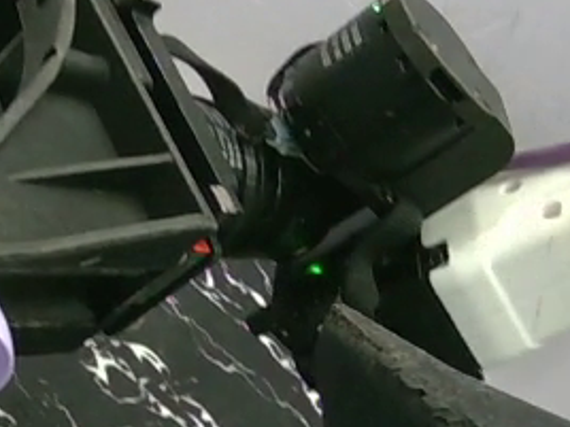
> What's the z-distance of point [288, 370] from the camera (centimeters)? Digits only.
57.0
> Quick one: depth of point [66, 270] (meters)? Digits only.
0.197
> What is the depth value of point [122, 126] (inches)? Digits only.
9.2
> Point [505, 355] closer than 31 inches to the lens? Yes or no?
Yes.
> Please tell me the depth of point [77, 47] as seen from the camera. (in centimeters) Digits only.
24.3
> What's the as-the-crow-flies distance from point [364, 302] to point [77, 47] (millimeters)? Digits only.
143
